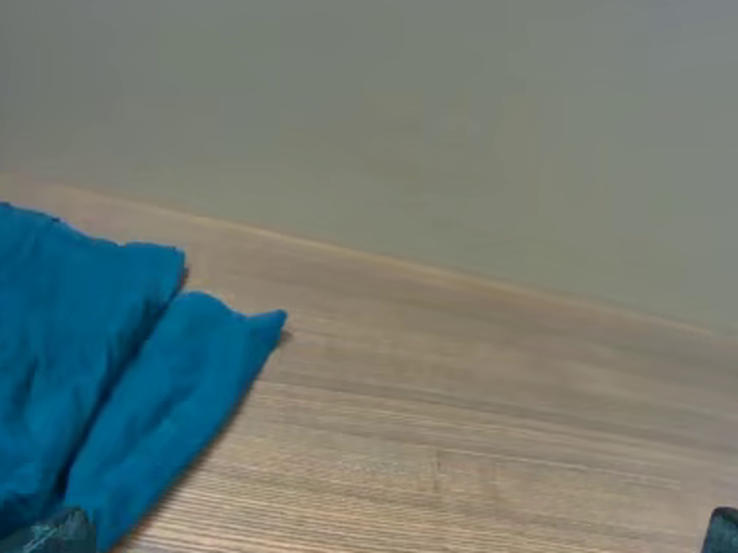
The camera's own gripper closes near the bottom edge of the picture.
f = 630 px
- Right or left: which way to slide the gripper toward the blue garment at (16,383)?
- Left.
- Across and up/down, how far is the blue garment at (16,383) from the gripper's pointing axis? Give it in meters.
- 0.194 meters to the left / 0.092 meters down.
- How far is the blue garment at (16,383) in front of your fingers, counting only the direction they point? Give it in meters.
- 0.191 meters.
